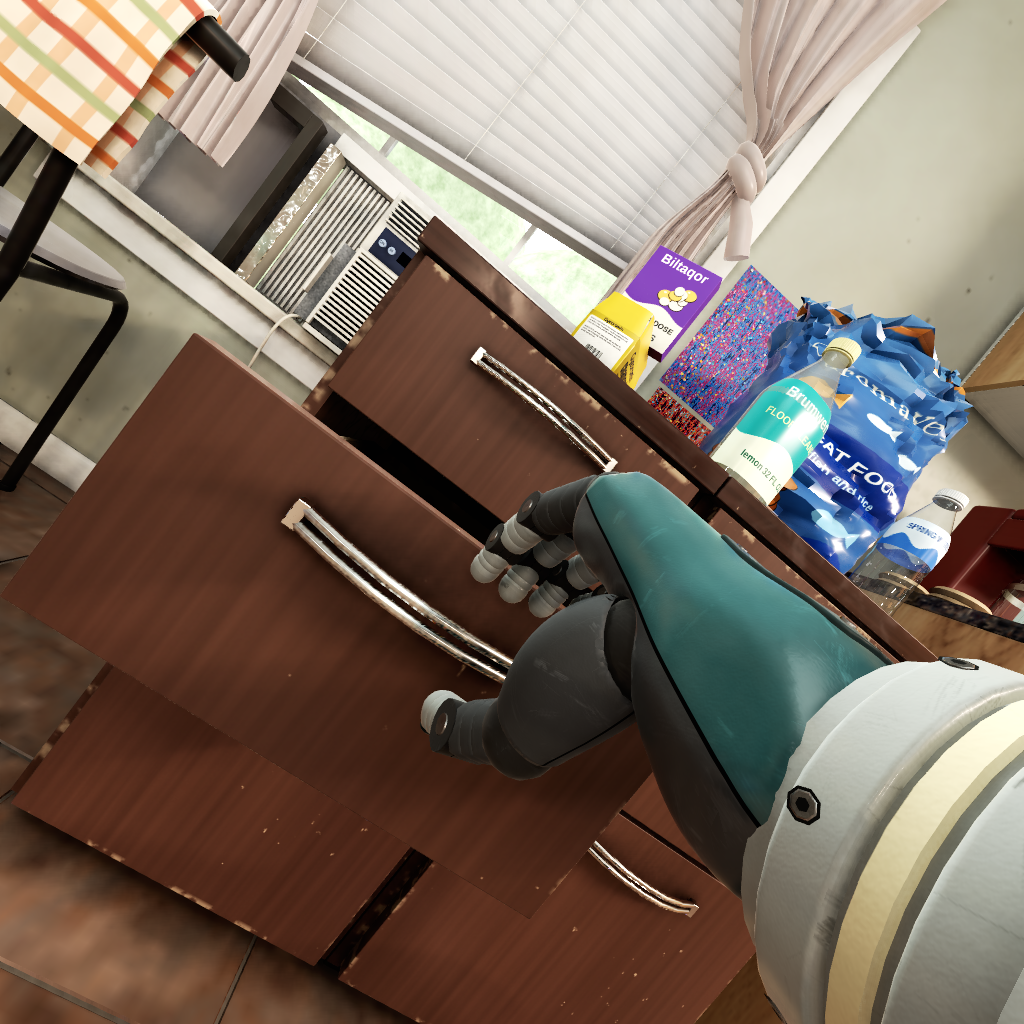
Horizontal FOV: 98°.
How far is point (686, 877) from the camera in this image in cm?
51.4

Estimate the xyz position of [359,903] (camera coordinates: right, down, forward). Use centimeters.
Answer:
(-16.4, 42.2, 47.9)

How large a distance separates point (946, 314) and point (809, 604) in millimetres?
1521

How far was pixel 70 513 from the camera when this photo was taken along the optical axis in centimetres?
22.3

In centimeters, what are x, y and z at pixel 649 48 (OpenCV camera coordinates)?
(30.7, -103.4, 99.1)

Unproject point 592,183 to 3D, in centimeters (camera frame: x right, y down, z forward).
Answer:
(18.2, -74.3, 100.5)

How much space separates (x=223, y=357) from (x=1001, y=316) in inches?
66.09

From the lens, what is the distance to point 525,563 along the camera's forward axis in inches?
8.15

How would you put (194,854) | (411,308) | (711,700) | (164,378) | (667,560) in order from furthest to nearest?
(194,854)
(411,308)
(164,378)
(667,560)
(711,700)

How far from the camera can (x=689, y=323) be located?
0.52 m

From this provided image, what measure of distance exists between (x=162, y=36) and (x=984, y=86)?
1647 mm

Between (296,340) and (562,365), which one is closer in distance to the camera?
(562,365)

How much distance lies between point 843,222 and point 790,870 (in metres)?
1.43

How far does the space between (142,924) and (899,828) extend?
2.295 ft

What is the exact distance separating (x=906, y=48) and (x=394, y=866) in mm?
1812

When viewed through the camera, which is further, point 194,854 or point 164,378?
point 194,854

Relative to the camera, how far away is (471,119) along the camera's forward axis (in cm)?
95.6

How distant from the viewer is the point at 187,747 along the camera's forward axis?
1.445 ft

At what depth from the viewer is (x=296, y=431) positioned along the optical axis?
0.749ft

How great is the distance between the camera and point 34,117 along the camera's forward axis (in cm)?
44.3

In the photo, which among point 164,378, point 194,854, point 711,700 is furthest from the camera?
point 194,854

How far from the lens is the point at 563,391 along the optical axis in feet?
1.42

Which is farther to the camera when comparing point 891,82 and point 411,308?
point 891,82
